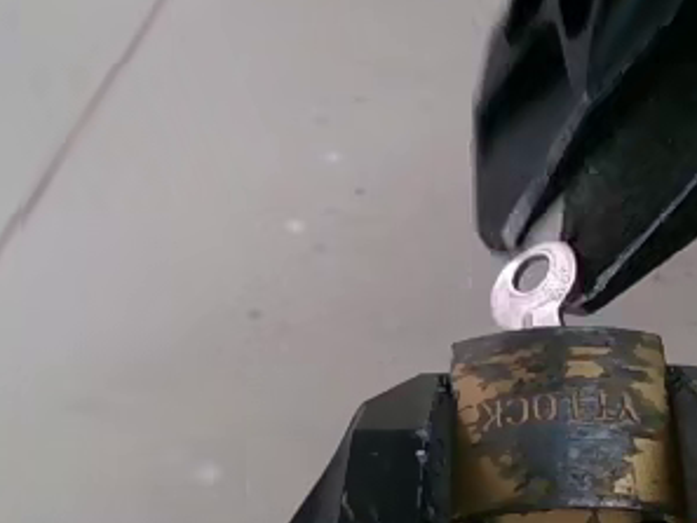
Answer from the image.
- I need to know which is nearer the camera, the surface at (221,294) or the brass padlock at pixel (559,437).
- The brass padlock at pixel (559,437) is nearer the lens.
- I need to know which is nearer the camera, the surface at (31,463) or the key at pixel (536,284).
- The key at pixel (536,284) is nearer the lens.
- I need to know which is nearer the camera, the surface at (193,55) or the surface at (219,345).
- The surface at (219,345) is nearer the lens.
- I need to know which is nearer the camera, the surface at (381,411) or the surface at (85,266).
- The surface at (381,411) is nearer the lens.
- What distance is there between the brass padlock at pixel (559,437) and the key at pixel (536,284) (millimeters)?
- It comes to 23 mm.
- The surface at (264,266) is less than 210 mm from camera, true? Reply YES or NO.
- NO
